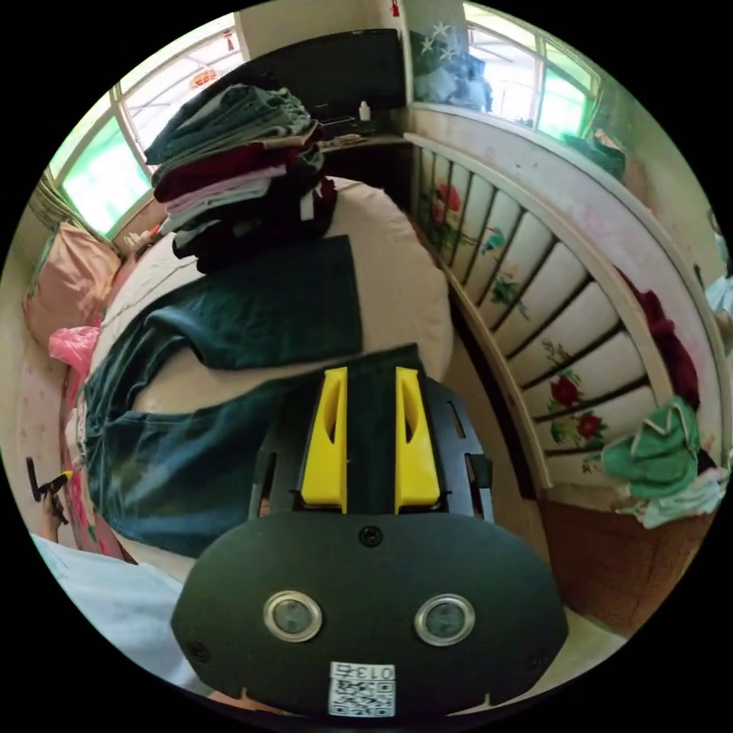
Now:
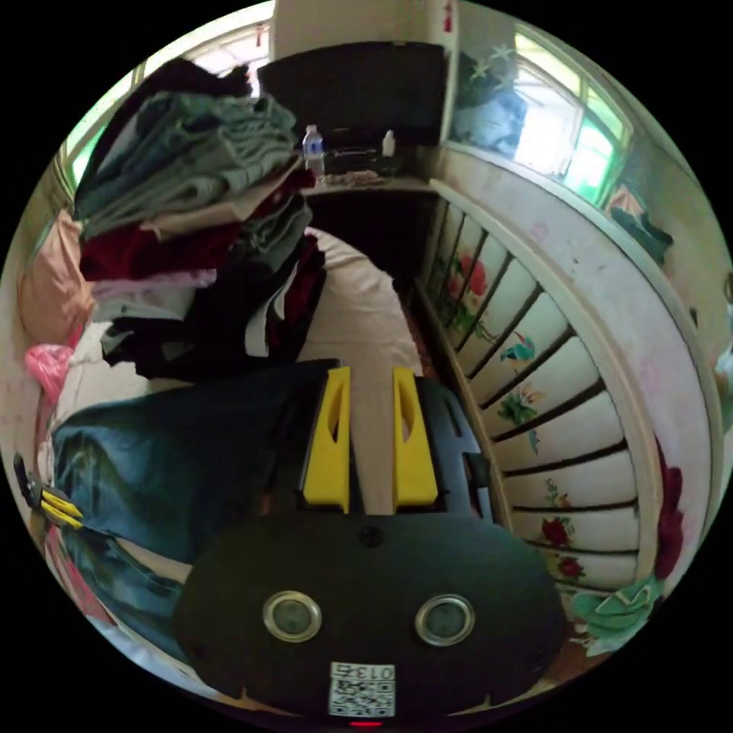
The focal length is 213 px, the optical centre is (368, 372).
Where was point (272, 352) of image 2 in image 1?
[314, 218]
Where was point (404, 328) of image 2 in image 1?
[394, 210]
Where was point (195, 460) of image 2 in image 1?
[257, 292]
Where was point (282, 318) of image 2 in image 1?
[320, 197]
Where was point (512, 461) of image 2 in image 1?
[511, 341]
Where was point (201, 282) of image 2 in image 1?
[278, 173]
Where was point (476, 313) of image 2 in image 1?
[457, 226]
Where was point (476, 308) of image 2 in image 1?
[457, 223]
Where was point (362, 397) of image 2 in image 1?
[373, 238]
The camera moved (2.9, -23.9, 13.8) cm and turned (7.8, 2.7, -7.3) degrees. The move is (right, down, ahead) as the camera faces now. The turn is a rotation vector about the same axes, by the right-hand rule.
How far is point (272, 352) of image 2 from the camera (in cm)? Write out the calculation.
Match in image 1: (314, 218)
Lens distortion: too large to triangulate
Depth by eye ≈ 24.2 cm
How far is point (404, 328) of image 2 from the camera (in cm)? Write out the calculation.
Match in image 1: (394, 210)
Lens distortion: too large to triangulate
Depth by eye ≈ 31.9 cm
